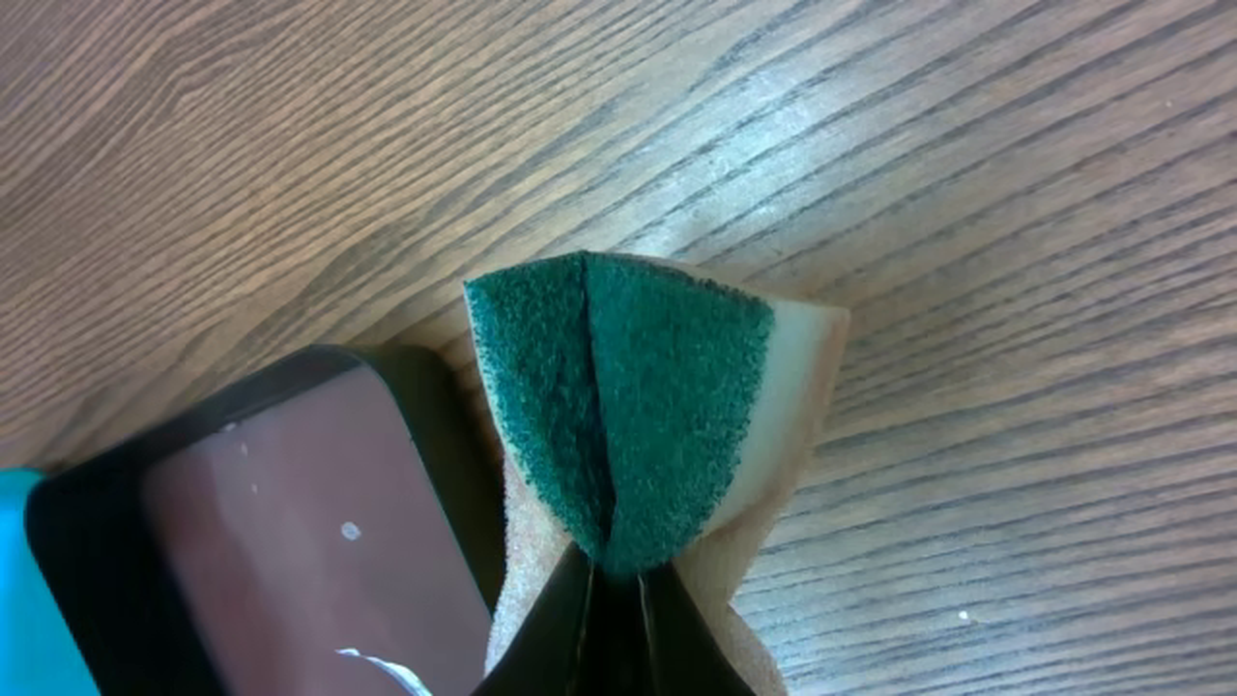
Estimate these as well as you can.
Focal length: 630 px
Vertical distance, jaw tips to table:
10.9 centimetres.
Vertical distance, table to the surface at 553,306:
11.4 centimetres.
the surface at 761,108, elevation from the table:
0.0 centimetres.
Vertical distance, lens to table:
19.3 centimetres.
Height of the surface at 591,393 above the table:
11.6 centimetres.
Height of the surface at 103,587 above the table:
2.7 centimetres.
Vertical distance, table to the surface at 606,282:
11.0 centimetres.
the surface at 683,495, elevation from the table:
11.3 centimetres.
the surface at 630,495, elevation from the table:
11.7 centimetres.
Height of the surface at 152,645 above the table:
2.0 centimetres.
